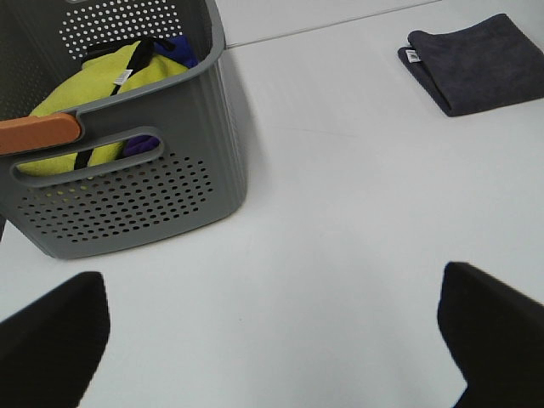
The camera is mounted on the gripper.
### Distance from camera to the towel near x=476, y=64 minus distance to the grey perforated basket near x=145, y=195: what is it? (Unit: centimeters)
16.6 centimeters

### Is the spot at pixel x=155, y=170 nearer the camera than the spot at pixel x=301, y=181, or is it the reverse?
the spot at pixel x=155, y=170

### Relative to the camera, is the spot at pixel x=189, y=139 nearer than the spot at pixel x=236, y=282? (Y/N)
Y

